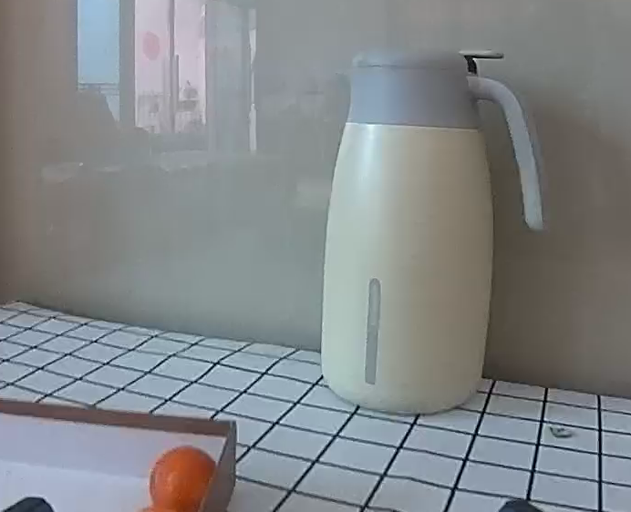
Query: Is it the spot at pixel (451, 192) or the spot at pixel (287, 185) that's closer to the camera?
Result: spot at pixel (451, 192)
Query: Is it the spot at pixel (375, 360) or the spot at pixel (89, 199) that's closer to the camera?
Result: spot at pixel (375, 360)
Query: How far back from the lens is the spot at pixel (134, 53)? Give it in centimetres. Leave out the unit.
Result: 68.9
Query: How far away from the viewer does the spot at pixel (127, 164) sit? Give it in centimetres. Leave out the unit.
Result: 71.3
Query: How far back from the lens is the spot at pixel (7, 37)? Give it in centimetres. Leave out the unit.
Result: 75.0
Query: Let me check the distance from the spot at pixel (89, 199) to the spot at pixel (451, 192). Give it in centimetres. Leave out the unit.
Result: 43.3
Query: Using depth, how far is the spot at pixel (134, 53) from the spot at pixel (287, 185)? Give it in centimetres. Leave out the unit.
Result: 22.6
